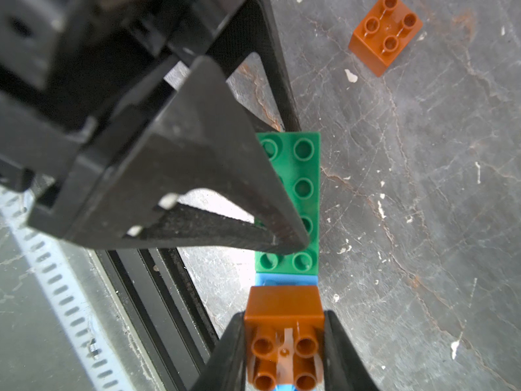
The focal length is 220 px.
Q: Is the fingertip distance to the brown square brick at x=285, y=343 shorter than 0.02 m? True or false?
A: True.
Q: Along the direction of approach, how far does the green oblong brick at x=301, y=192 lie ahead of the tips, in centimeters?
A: Around 3 cm.
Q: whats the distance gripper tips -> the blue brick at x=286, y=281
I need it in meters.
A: Around 0.02 m.
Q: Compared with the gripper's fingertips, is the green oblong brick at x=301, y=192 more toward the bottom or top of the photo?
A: Top.
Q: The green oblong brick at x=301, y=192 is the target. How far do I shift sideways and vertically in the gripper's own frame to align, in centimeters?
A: 1 cm to the right and 4 cm up.
